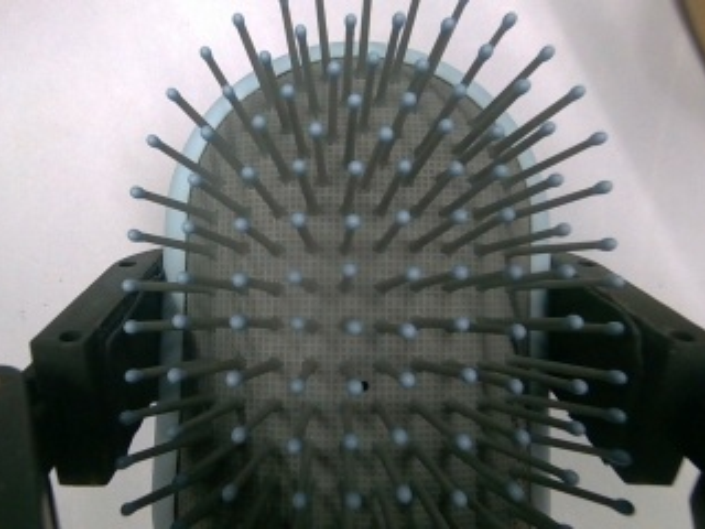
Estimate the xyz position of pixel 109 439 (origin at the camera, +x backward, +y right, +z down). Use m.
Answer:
(-0.068, -0.036, 0.026)

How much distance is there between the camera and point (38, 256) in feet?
0.399

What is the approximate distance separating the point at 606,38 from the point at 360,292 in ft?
0.387

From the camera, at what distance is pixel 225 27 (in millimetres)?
135

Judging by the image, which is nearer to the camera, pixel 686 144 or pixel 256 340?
pixel 256 340

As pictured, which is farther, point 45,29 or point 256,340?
point 45,29

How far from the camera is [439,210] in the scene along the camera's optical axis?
86 millimetres

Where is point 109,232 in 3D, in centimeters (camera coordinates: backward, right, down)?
(-12.4, -6.6, -0.9)

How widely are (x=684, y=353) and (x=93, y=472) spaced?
8.6cm

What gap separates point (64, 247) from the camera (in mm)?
123

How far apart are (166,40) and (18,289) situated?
0.080 meters

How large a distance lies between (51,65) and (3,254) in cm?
5.5

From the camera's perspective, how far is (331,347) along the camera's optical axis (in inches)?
3.25

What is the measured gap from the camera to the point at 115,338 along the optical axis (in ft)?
0.224

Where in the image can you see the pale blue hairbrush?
(362,320)

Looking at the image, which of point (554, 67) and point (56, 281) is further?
point (554, 67)

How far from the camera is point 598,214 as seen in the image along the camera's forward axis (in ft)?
0.453

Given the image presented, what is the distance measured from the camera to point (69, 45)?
12.9 cm
